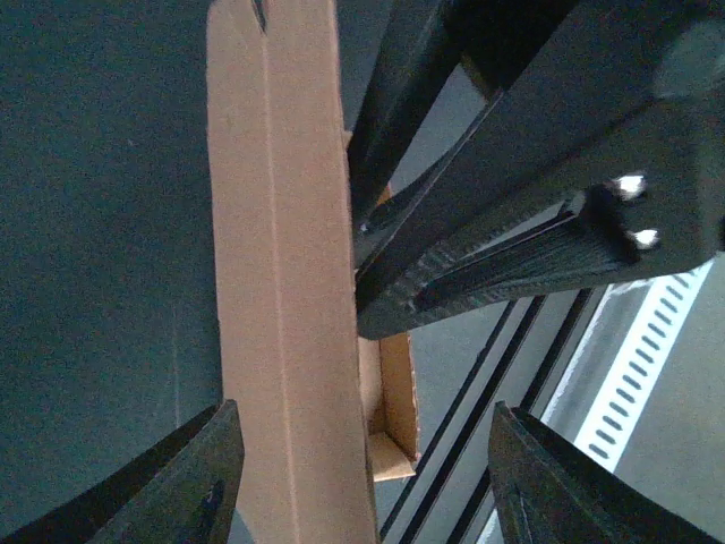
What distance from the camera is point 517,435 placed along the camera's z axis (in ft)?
0.26

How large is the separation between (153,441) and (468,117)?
0.929 feet

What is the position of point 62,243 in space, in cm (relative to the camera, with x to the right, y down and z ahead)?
(-16.6, -1.8, 24.3)

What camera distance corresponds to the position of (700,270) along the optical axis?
1.130ft

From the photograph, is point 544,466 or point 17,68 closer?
point 544,466

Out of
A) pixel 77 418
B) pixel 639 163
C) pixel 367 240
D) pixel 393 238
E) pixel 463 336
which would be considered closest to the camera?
pixel 639 163

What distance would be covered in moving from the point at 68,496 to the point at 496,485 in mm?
248

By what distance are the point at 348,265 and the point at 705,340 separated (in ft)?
1.21

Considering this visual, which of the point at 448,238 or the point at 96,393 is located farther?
the point at 96,393

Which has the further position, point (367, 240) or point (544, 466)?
point (367, 240)

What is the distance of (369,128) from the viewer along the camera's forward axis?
9.9 cm

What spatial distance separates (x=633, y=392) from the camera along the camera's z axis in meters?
0.32

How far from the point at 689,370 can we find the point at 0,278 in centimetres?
46.0

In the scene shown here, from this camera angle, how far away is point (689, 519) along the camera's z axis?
1.073 ft

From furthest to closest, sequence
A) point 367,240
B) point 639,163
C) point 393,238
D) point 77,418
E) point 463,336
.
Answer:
point 463,336 > point 77,418 > point 367,240 > point 393,238 > point 639,163

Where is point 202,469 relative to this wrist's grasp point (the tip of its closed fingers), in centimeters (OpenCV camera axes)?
(-2.7, -0.1, -2.2)

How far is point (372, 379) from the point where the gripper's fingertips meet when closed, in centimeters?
17.4

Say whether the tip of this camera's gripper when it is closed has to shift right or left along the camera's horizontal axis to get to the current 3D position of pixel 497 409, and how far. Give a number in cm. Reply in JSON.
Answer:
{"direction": "right", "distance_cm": 2.7}

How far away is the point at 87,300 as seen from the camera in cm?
24.4

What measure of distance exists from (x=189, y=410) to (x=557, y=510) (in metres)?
0.23

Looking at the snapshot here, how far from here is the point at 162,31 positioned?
0.26 m

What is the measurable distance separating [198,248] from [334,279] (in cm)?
18.5

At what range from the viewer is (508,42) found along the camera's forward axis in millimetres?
92

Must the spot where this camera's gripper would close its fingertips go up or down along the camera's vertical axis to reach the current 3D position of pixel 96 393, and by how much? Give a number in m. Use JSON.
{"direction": "down", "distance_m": 0.032}

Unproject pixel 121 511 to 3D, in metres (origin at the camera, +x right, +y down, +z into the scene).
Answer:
(-0.029, 0.029, 0.053)

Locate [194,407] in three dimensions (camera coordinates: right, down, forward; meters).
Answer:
(-0.097, 0.076, 0.254)

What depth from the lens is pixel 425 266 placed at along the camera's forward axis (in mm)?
87
